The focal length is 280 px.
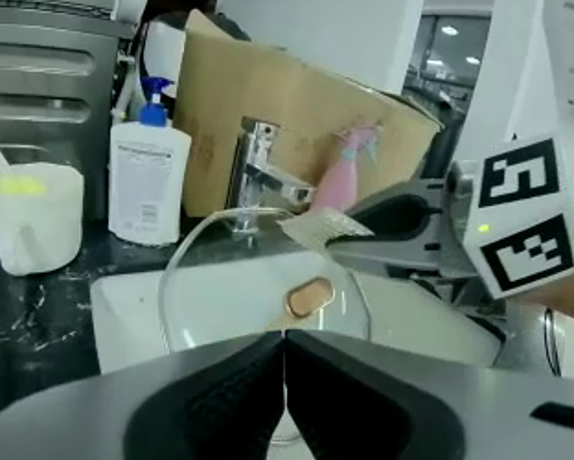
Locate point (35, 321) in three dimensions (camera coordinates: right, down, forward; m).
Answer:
(-0.206, 0.082, 0.180)

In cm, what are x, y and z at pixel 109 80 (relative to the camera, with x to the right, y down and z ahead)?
(-35.3, -29.1, 44.3)

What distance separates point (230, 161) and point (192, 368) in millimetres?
469

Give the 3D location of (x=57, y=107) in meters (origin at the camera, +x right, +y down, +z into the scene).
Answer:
(-0.454, -0.232, 0.419)

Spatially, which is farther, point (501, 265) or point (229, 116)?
point (229, 116)

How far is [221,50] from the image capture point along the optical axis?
0.486 m

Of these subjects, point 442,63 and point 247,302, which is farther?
point 442,63

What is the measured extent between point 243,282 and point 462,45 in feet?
19.834

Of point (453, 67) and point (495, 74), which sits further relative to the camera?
point (453, 67)

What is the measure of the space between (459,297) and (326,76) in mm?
384

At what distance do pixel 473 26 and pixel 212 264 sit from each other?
243.46 inches

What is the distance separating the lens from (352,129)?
0.483m

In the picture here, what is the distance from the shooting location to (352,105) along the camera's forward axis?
0.475m

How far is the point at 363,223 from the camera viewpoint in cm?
26.6

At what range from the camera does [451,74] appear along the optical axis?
4.325 metres

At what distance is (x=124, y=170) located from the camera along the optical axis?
0.284 meters

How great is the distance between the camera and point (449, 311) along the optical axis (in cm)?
39.3

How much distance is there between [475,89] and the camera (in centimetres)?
128.8

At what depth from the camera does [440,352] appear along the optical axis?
0.329 meters

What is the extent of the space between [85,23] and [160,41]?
2.654 ft

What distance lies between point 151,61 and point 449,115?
1657 millimetres

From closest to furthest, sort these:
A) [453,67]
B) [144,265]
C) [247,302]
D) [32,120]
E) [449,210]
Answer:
[449,210]
[144,265]
[247,302]
[32,120]
[453,67]

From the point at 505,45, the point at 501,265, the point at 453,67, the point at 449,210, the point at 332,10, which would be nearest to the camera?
the point at 501,265
